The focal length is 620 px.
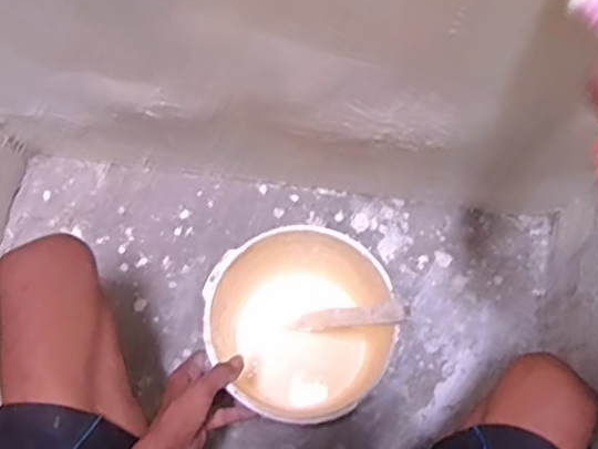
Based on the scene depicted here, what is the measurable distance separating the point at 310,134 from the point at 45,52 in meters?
0.294

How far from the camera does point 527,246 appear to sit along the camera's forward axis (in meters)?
0.876

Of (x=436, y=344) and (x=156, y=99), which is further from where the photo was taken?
(x=436, y=344)

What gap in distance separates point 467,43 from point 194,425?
42.8cm

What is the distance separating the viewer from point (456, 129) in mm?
650

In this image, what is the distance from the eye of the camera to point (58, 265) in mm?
602

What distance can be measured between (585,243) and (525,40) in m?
0.330

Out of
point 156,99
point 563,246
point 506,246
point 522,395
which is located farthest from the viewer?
point 506,246

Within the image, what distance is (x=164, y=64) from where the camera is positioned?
2.095 feet

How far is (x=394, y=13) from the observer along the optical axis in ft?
1.678

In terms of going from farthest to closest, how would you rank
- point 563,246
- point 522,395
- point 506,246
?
1. point 506,246
2. point 563,246
3. point 522,395

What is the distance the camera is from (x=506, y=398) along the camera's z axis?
623 mm

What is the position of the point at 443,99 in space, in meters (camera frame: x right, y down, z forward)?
(0.142, -0.123, 0.609)

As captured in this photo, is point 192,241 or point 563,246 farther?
point 192,241

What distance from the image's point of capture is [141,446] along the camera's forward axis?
570mm

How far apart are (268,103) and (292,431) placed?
435 mm

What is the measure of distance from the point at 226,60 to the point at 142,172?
35.2 centimetres

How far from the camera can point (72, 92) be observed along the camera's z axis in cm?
73.9

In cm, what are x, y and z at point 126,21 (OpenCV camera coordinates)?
(-15.7, -18.4, 57.1)

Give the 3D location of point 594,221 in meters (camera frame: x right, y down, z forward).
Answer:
(0.346, -0.004, 0.725)

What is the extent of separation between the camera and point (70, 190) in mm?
909

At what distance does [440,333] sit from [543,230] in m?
0.206
